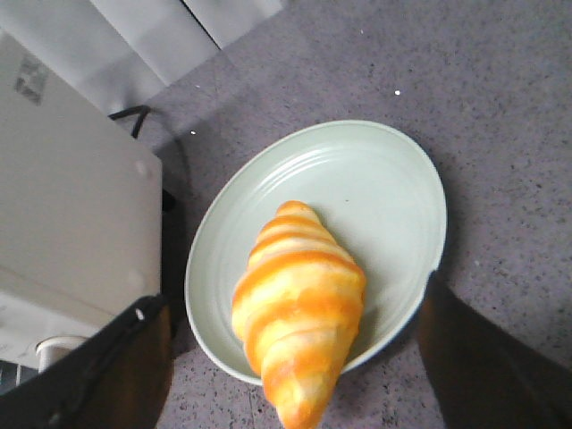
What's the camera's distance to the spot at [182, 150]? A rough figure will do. The z-distance from the camera to the spot at [182, 150] is 49 cm.
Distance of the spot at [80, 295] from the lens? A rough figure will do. From the lens, the spot at [80, 295] is about 27 cm away.
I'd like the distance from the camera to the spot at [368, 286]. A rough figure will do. The scene depth at the spot at [368, 286] is 28 cm.
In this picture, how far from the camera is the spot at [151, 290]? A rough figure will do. The spot at [151, 290] appears at a camera distance of 33 cm.
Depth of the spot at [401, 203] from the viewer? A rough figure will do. As far as I can tell, the spot at [401, 203] is 29 cm from the camera.
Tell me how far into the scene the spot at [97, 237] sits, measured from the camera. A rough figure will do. The distance from the camera to the spot at [97, 237] is 31 cm.
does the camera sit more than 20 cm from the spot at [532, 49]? yep
